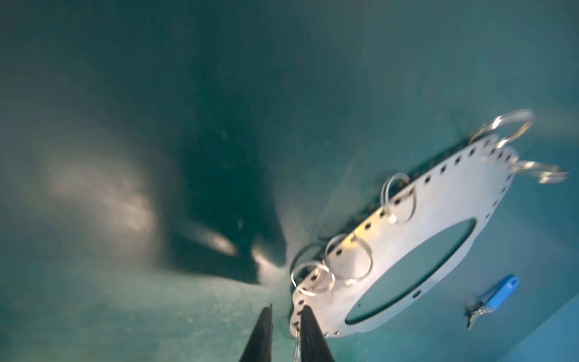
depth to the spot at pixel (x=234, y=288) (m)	0.10
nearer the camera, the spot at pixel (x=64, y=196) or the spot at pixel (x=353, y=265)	spot at pixel (x=64, y=196)
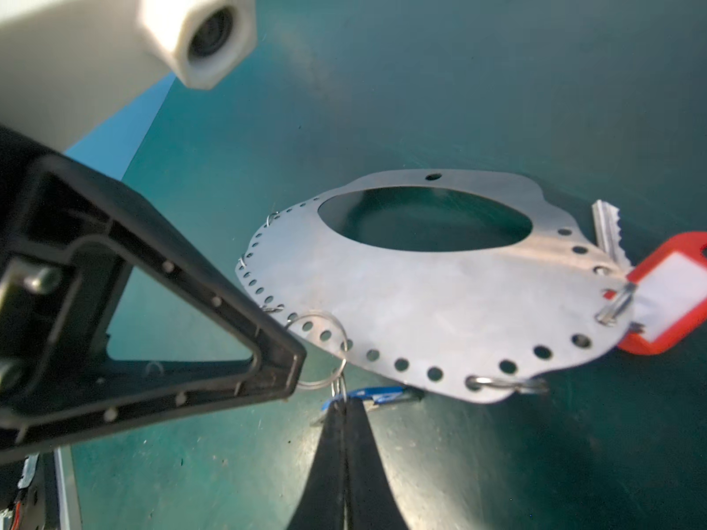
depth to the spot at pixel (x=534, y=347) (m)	0.09
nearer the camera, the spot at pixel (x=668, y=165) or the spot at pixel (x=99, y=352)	spot at pixel (x=99, y=352)
